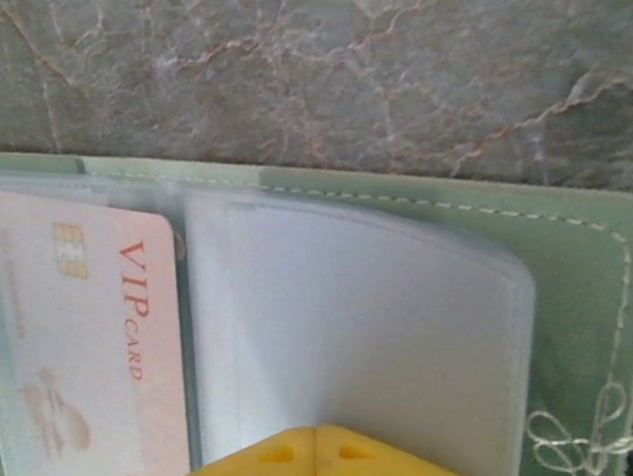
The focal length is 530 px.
Input: Farther one, pixel [323, 415] or pixel [450, 475]?
Output: Pixel [323, 415] sits farther back.
Input: What distance is the card holder at [579, 283] from the camera at (centimetres)?
Output: Roughly 7.1 cm from the viewpoint.
Input: Pixel [190, 290] — depth (centimetres)?
Output: Pixel [190, 290] sits about 9.9 cm away.
Input: I'd like to know which is nearer the camera: pixel [621, 100] or pixel [209, 363].
Output: Pixel [621, 100].
Input: What's the distance to pixel [414, 117] from the camera position (centimetres)?
Output: Depth: 7.8 cm.
Input: What depth does the camera see pixel [501, 51] at (centimetres)?
Output: Maybe 7.0 cm.
